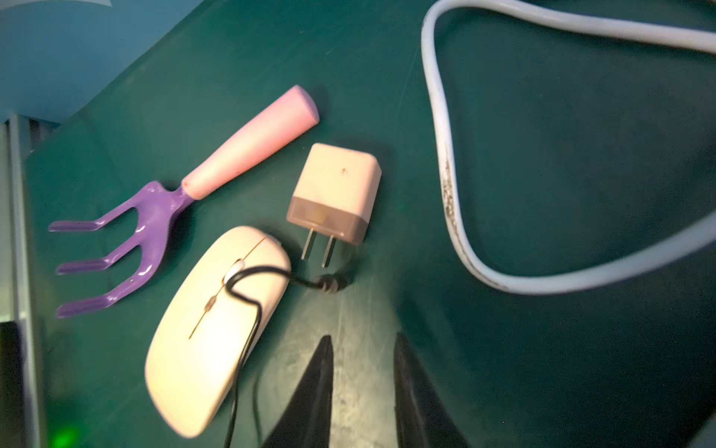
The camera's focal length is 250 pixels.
Need to know: does aligning with the peach cube-shaped plastic USB charger near column 336, row 187 require a leftward move of the jaws? Reply YES or NO.
=> YES.
what is distance of the peach cube-shaped plastic USB charger near column 336, row 187 to the camera
Give it in millimeters. A rough figure will do. Digits only.
=> 133
From the hand camera, give the peach cube-shaped plastic USB charger near column 336, row 187's vertical offset from the gripper centerline. Give it in millimeters. A rough figure will do. Digits only. Count up as positive.
=> 39
